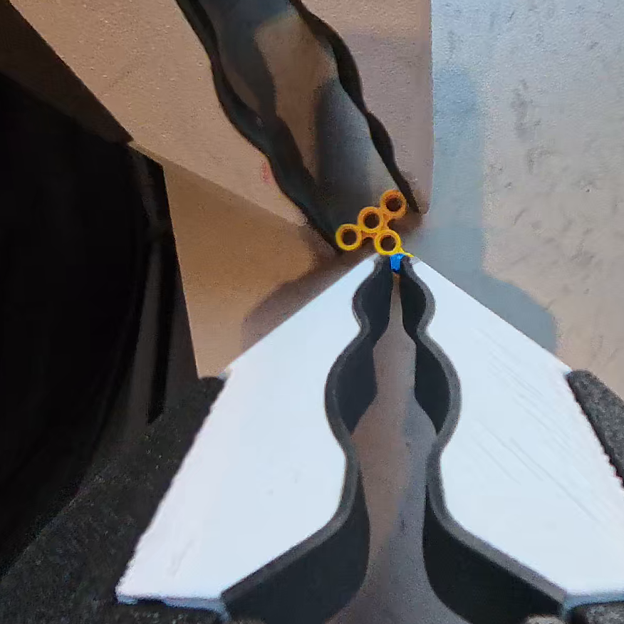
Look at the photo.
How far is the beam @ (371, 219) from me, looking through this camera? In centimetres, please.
17.0

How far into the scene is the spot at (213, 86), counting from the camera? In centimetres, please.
12.3

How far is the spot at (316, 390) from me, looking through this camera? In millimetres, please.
93

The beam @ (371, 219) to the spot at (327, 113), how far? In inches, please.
1.4

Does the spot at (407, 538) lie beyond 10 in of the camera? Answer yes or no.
no

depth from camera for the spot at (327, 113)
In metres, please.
0.173

